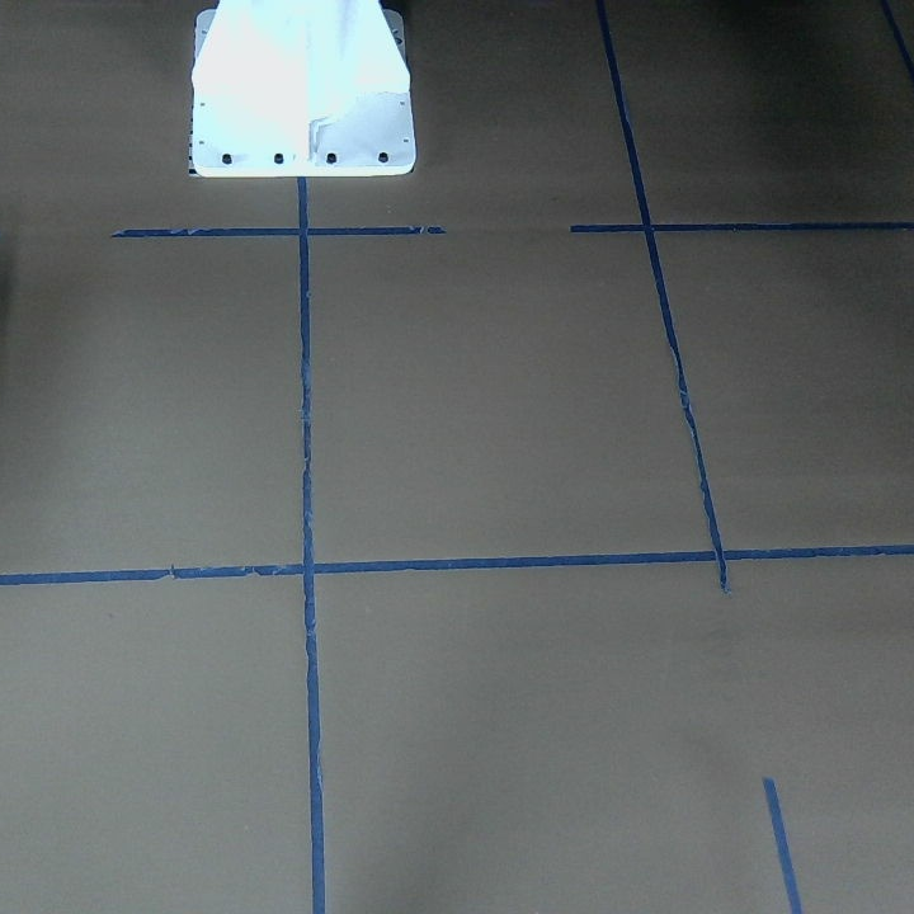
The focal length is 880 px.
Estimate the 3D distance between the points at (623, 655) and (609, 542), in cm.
10.9
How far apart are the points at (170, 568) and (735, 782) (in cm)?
54.2
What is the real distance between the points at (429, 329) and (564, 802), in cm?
49.2
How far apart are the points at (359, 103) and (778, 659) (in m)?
0.77
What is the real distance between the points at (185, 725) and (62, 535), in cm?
22.0
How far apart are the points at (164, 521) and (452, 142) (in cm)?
57.8
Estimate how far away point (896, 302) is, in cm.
99.6
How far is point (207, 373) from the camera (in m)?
0.92
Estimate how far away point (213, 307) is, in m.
0.95
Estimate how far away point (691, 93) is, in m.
1.12
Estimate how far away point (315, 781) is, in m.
0.76
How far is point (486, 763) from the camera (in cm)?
77.2
